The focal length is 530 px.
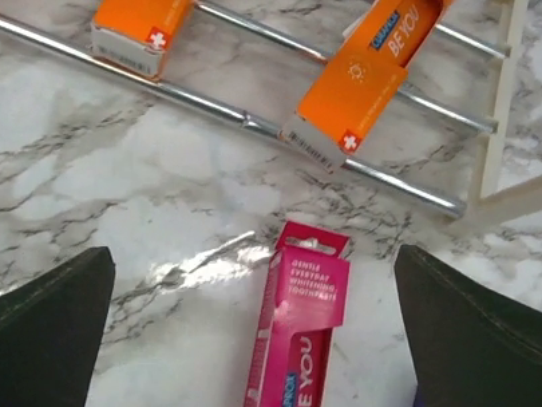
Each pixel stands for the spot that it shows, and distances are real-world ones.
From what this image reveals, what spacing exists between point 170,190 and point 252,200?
0.046m

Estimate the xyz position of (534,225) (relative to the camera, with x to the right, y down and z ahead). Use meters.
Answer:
(0.178, 0.015, 0.354)

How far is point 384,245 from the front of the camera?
1.046 ft

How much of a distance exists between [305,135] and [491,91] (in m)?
0.148

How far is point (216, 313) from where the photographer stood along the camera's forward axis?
28.2 centimetres

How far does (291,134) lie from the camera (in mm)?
274

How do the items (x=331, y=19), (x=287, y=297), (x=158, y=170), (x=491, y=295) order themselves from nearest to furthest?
(x=491, y=295)
(x=287, y=297)
(x=158, y=170)
(x=331, y=19)

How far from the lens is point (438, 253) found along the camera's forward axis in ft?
1.077

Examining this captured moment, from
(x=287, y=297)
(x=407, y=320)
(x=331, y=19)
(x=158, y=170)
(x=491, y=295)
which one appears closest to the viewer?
(x=491, y=295)

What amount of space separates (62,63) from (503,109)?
10.46 inches

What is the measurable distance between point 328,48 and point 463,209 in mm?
133

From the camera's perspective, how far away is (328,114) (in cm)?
25.6

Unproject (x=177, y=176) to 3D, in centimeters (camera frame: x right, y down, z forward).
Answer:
(-5.2, -1.5, 29.3)

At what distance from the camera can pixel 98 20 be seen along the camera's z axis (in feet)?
0.772

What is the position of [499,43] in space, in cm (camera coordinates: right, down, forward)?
(15.2, -10.6, 34.5)

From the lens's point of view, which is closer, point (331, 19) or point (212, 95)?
point (212, 95)

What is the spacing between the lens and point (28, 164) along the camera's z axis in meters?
0.273

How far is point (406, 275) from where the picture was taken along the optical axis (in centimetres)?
13.9

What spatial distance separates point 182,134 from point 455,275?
0.212 meters

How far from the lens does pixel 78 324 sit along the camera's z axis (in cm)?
12.5

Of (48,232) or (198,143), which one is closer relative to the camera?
(48,232)

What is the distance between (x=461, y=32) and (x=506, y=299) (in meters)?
0.282

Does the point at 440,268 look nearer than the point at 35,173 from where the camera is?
Yes
